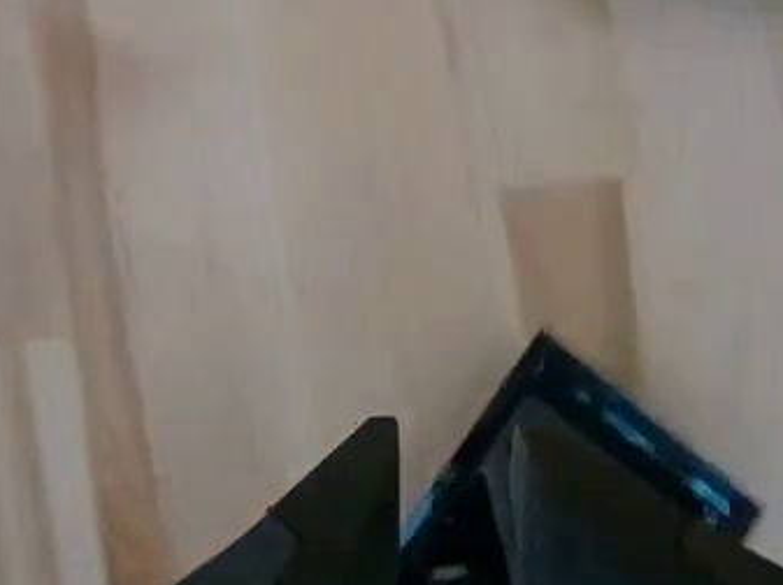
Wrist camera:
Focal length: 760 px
Is the square plate @ [584, 511] positioned less than 2 centimetres from the arm's fingertips?
Answer: No
